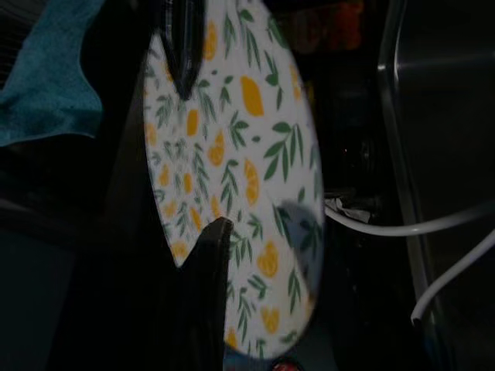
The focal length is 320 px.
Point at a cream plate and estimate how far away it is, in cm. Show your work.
Location: (233, 151)
Edges: (205, 30), (277, 355)
Size in the image = sqrt((277 - 205)**2 + (355 - 30)**2) = 333 px
Actual size ~ 17.9 cm
Depth = focal length * actual size / size in the image = 320 * 17.9 / 333 = 17.2 cm
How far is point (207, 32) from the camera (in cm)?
17.7
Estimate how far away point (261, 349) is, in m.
0.17
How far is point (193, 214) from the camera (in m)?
0.23
